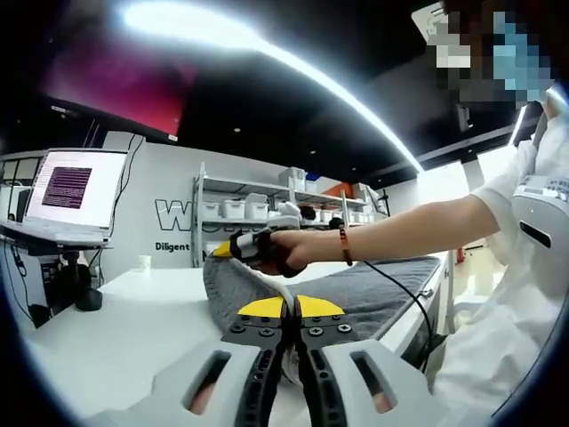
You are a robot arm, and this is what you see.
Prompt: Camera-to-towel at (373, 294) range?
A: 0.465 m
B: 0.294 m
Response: B

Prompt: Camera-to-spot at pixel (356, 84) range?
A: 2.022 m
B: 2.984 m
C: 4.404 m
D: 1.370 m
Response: A

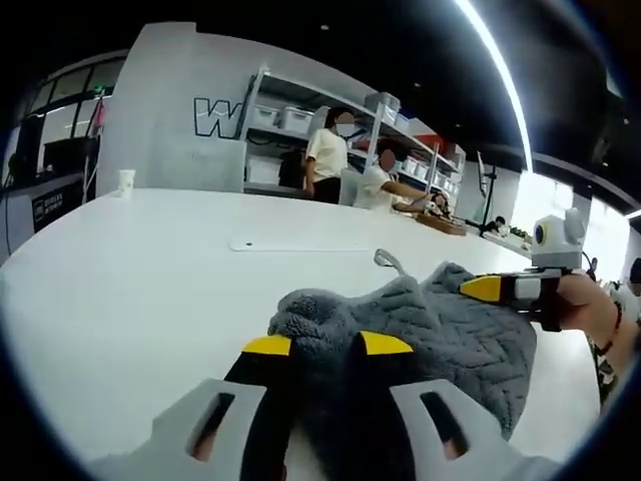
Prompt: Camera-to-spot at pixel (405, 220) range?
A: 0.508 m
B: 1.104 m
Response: B

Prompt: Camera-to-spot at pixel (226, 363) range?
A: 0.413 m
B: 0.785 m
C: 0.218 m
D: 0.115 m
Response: D

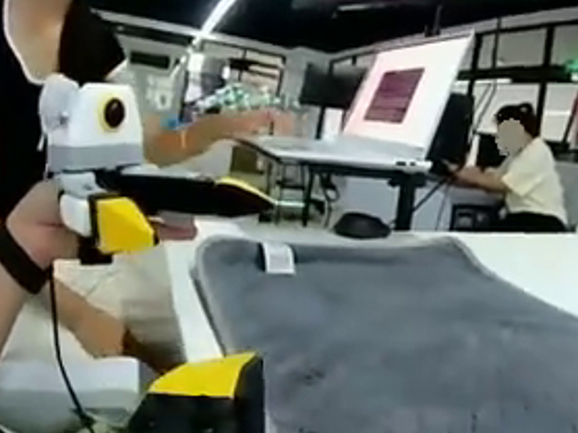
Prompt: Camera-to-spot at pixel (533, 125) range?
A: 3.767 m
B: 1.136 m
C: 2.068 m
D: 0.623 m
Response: C

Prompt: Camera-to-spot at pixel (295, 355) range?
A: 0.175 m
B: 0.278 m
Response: B

